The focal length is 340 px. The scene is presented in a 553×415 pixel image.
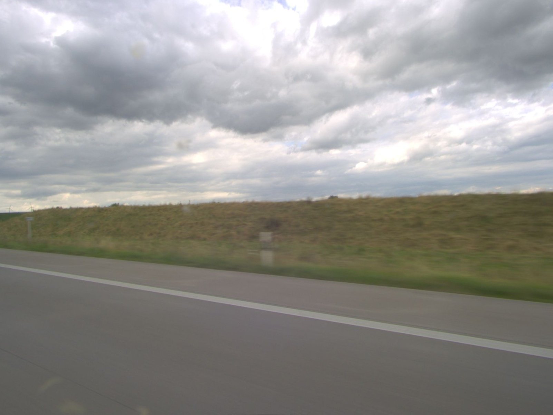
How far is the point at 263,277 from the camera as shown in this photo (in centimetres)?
837

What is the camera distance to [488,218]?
2520cm

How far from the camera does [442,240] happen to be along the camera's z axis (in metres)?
23.9

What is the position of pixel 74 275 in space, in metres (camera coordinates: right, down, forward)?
(-5.27, 1.70, 8.67)

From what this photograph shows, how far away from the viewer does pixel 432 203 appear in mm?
29261

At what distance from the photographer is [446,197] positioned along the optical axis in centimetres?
2944

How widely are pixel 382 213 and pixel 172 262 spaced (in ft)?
74.4

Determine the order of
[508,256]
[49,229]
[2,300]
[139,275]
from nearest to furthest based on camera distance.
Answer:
[2,300] < [139,275] < [508,256] < [49,229]

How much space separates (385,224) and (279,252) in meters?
10.9

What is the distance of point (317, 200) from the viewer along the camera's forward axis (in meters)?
35.4

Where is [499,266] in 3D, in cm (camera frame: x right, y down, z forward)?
(1087, 278, 1689)

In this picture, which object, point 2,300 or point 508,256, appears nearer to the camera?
point 2,300

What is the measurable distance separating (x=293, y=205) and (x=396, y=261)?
18.2 metres

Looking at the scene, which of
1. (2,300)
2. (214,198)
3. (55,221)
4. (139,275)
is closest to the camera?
(2,300)

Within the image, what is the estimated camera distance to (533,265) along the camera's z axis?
16.9 m

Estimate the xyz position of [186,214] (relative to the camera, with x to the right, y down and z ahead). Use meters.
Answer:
(-10.62, 0.86, 39.78)

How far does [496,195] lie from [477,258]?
35.9ft

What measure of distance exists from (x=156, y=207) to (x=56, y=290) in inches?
1560

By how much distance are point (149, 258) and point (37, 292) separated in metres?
5.00

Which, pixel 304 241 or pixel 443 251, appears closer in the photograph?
pixel 443 251

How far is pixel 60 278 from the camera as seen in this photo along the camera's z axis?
815 centimetres

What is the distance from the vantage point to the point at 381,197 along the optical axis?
32.0 metres

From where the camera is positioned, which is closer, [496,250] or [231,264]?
[231,264]
